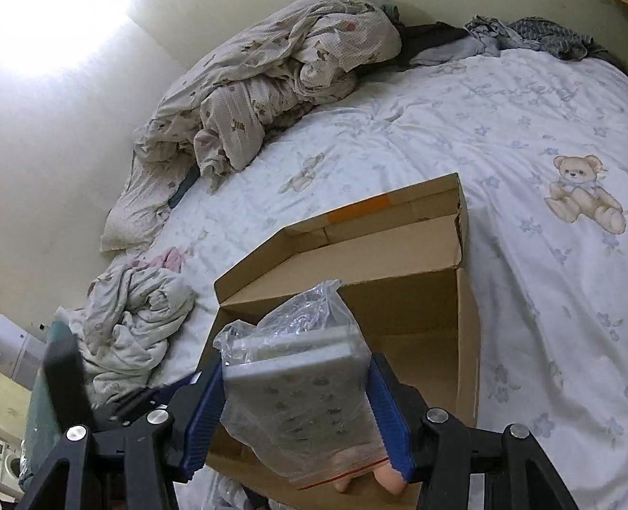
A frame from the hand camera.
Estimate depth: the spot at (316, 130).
approx. 80.5 centimetres
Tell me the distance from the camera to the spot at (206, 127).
approx. 100.4 centimetres
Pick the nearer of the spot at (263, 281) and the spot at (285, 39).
the spot at (263, 281)
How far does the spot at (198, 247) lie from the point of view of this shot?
approx. 79.4 centimetres
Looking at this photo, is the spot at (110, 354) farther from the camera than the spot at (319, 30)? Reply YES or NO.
NO
